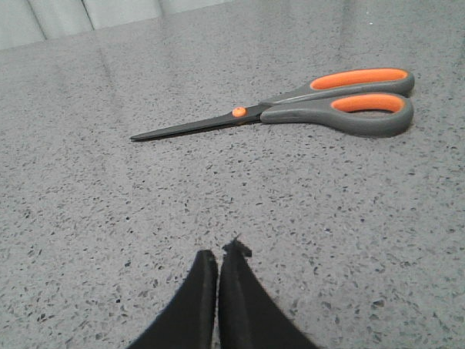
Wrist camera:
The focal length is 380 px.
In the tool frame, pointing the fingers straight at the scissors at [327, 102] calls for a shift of 3.0 in right and 0.9 in up.
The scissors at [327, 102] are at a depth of 10.3 in.
